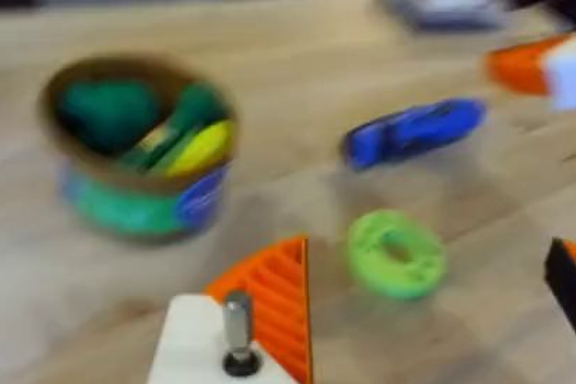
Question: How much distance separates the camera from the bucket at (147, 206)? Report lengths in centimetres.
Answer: 36.9cm

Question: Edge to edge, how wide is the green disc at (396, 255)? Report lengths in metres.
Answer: 0.090m

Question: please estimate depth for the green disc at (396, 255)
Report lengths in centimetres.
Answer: 48.2cm

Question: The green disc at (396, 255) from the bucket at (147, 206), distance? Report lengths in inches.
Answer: 9.1in

